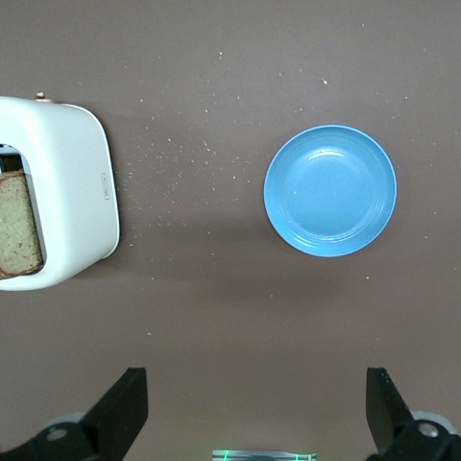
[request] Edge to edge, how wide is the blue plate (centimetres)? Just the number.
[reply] 19.7
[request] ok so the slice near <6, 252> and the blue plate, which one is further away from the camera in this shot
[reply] blue plate
